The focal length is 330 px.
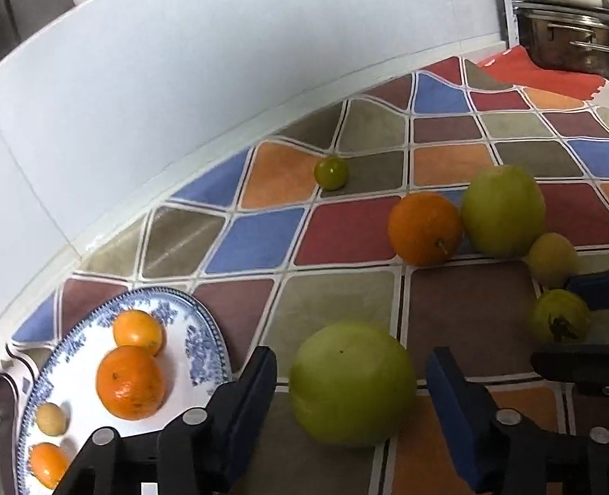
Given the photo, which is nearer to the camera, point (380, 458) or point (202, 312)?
point (380, 458)

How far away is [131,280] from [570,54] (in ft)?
2.182

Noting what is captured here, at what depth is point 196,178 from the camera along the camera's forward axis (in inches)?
11.12

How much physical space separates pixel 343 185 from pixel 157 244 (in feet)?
0.546

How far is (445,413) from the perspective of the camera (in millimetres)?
84

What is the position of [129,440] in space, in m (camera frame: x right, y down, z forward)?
(-0.050, 0.050, 0.069)

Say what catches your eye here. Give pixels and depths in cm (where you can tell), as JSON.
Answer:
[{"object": "table", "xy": [344, 248], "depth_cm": 21.1}, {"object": "large round green fruit", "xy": [352, 391], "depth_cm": 10.1}, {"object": "blue-and-white patterned plate", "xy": [193, 334], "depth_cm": 18.2}, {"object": "small pale yellow fruit", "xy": [51, 419]}]

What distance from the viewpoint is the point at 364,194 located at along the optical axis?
0.251 m

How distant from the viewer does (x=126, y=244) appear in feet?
0.852

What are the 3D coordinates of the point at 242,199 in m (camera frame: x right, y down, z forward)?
(-0.056, -0.043, 0.293)

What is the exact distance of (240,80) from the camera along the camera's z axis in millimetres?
287

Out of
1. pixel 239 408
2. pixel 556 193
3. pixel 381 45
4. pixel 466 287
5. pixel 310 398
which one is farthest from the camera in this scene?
pixel 381 45

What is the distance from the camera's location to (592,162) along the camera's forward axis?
7.58 inches

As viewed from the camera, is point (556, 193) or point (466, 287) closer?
point (466, 287)

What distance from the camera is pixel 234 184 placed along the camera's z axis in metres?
0.288

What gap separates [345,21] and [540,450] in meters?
0.399

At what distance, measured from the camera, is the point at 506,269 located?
15.4 centimetres

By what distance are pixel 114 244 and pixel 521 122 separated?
1.339 feet
